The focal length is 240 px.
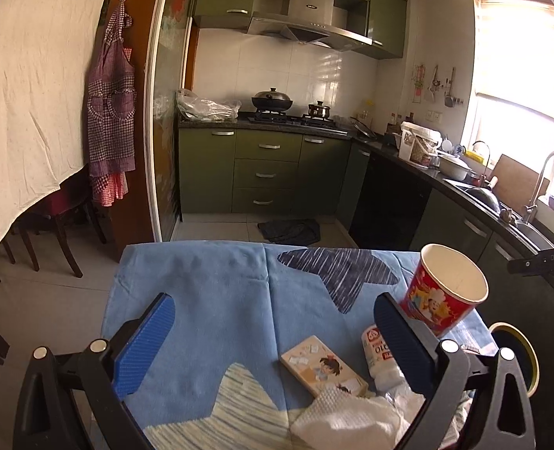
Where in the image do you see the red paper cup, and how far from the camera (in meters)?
(441, 290), 0.253 meters

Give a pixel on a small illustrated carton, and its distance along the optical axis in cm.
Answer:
[322,365], 24.5 cm

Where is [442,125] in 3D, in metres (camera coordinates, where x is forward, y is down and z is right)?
(1.360, -0.745, 1.228)

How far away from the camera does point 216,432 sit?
17.0 cm

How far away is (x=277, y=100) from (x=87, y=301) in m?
1.841

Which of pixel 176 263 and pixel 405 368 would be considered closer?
pixel 405 368

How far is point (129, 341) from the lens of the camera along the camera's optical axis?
2.63 inches

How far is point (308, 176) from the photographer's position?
5.924 feet

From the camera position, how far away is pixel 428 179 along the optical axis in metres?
0.990

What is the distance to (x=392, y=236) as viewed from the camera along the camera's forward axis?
1291 millimetres

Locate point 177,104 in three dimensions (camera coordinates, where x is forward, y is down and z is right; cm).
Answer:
(136.0, -80.6, -65.8)

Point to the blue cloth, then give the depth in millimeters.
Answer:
(213, 277), 355 millimeters

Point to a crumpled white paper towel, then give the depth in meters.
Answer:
(348, 422), 0.158 meters

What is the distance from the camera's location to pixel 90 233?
4.844 ft

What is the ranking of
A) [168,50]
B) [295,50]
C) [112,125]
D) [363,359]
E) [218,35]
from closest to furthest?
[363,359]
[112,125]
[168,50]
[218,35]
[295,50]

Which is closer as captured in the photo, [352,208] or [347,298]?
[347,298]

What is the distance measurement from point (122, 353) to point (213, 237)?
168.9cm

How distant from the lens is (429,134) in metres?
1.022

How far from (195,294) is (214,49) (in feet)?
6.930

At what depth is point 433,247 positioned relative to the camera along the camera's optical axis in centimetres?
33.7

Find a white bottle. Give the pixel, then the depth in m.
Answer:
[379,358], 0.234 m

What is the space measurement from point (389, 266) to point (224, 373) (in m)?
0.346
